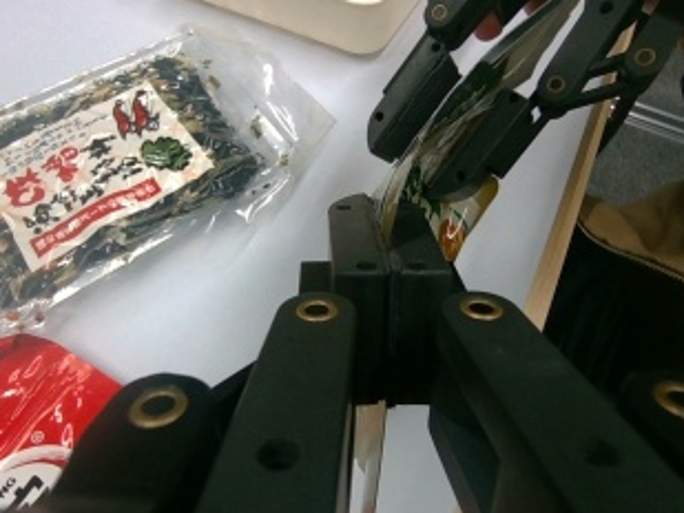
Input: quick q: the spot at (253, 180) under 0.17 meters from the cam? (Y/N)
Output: N
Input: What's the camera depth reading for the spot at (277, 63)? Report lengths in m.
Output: 0.338
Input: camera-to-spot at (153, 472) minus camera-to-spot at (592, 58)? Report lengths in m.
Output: -0.083
